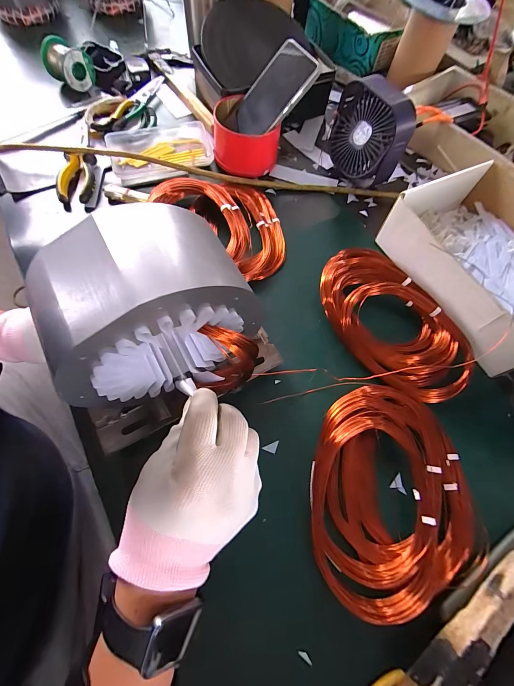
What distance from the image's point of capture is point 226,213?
411 mm

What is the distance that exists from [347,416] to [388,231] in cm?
26.6

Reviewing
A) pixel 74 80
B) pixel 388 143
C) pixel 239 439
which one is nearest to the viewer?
pixel 239 439

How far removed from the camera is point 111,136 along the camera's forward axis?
1.563 feet

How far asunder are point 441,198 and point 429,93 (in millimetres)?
285

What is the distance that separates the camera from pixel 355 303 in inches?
14.72

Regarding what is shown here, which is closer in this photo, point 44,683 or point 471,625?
point 471,625

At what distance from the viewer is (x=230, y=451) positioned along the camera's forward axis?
0.20m

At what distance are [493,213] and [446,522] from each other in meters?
0.43

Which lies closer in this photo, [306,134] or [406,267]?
[406,267]

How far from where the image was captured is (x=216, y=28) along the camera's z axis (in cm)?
56.3

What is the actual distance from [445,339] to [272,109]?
40.2cm

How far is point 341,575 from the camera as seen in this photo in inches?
10.52

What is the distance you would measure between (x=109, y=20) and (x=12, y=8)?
0.19m

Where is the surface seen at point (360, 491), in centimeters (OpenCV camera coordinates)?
(10.4, 14.9, 30.2)

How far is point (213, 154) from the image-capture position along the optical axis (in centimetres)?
49.3

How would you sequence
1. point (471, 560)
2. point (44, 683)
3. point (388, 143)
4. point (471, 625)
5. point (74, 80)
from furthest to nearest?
point (74, 80) → point (388, 143) → point (44, 683) → point (471, 560) → point (471, 625)

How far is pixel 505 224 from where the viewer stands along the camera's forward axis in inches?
16.87

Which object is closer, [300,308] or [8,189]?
[300,308]

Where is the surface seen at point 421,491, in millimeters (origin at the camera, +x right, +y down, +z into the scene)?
(156, 141, 286)

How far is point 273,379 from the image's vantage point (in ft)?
1.15

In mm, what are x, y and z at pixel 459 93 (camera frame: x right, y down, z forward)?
(378, -466, 562)

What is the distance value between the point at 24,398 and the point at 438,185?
665mm
